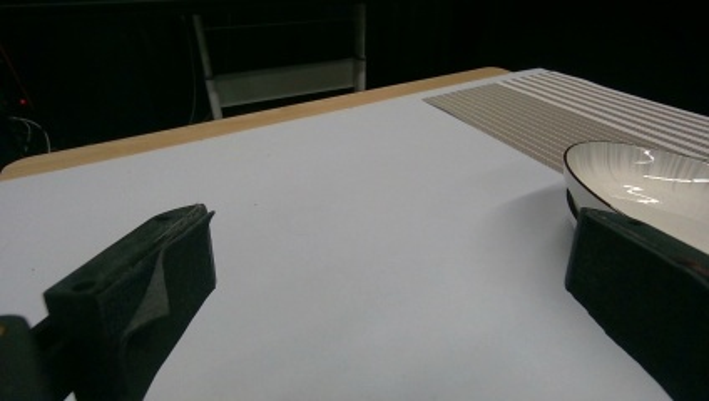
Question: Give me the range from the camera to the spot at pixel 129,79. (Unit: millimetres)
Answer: Approximately 1399 mm

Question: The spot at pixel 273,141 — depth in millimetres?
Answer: Approximately 422 mm

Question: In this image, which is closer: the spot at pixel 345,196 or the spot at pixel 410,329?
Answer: The spot at pixel 410,329

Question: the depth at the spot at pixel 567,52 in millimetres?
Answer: Approximately 1025 mm

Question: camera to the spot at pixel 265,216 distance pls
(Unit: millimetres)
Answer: Approximately 305 mm

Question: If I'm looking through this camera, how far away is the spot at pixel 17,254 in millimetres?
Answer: Approximately 265 mm

